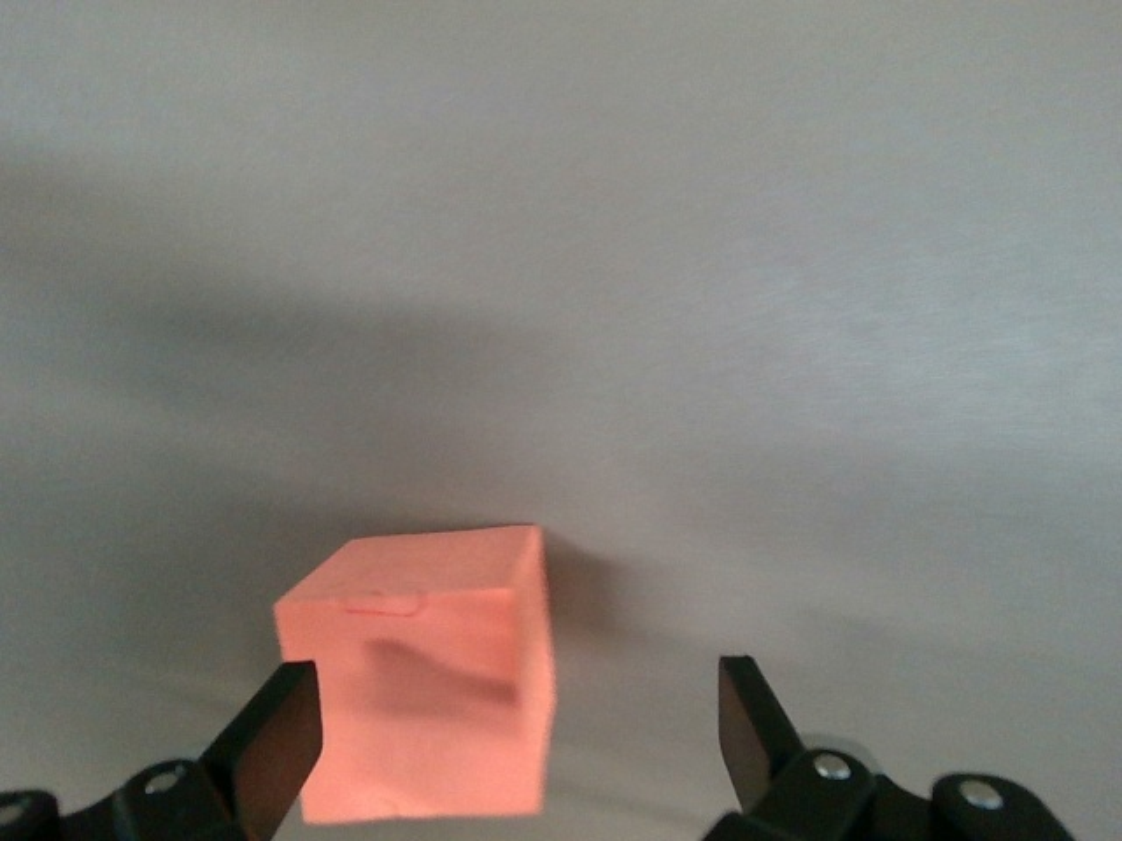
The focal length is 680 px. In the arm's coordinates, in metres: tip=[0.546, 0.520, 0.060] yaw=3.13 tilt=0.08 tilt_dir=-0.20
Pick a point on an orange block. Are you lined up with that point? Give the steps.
Orange block: at (421, 675)
Spot straight below the gripper: (520, 670)
Error right in the picture: about -0.023 m
Error up in the picture: about 0.001 m
Picture right, in the arm's axes = (cos(yaw), sin(yaw)) = (cos(3.13), sin(3.13)) = (-1.000, 0.012)
Picture up, in the arm's axes = (-sin(yaw), cos(yaw)) = (-0.012, -1.000)
Move = error right * picture right + error up * picture up = -0.023 * (-1.000, 0.012) + 0.001 * (-0.012, -1.000) = (0.023, -0.001) m
Goal = tip + move = (0.546, 0.520) + (0.023, -0.001) = (0.569, 0.519) m
Distance to move = sqrt(0.023^2 + (-0.001)^2) = 0.023 m
Lined up (within 0.02 m)? 0.023 >= 0.02, so no
